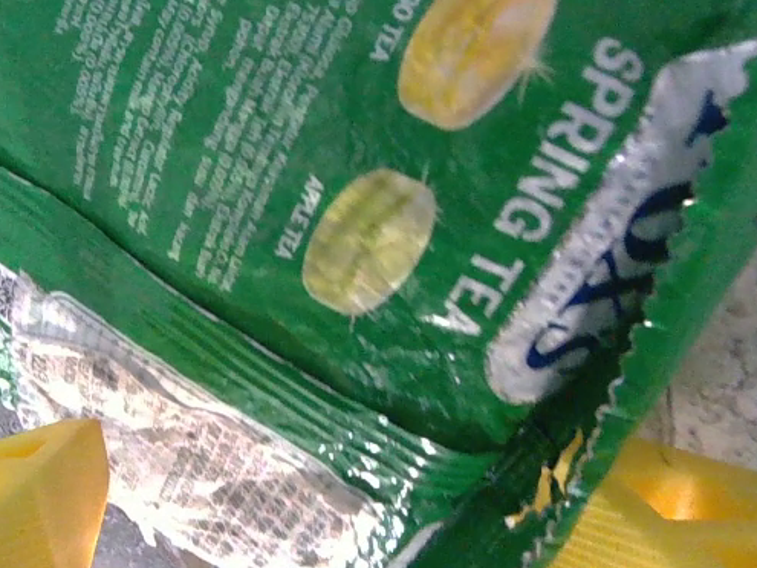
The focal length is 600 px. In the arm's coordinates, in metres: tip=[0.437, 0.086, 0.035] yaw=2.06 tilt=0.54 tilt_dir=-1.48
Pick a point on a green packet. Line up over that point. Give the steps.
Green packet: pixel (282, 163)
Where the gripper would land: (305, 444)
Gap right in the picture: about 0.007 m (measured parallel to the ground, though from here the point appears left of the landing spot)
Gap up in the picture: about 0.046 m
Picture right, in the arm's axes = (cos(yaw), sin(yaw)) = (cos(2.06), sin(2.06)) = (-0.470, 0.883)
Picture up, in the arm's axes = (-sin(yaw), cos(yaw)) = (-0.883, -0.470)
Move = gap right * picture right + gap up * picture up = 0.007 * (-0.470, 0.883) + 0.046 * (-0.883, -0.470) = (-0.044, -0.015) m
Goal = tip + move = (0.437, 0.086) + (-0.044, -0.015) = (0.393, 0.071) m
Length of the move = sqrt((-0.044)^2 + (-0.015)^2) = 0.046 m
Lined up already (within 0.02 m)? 0.046 >= 0.02, so no
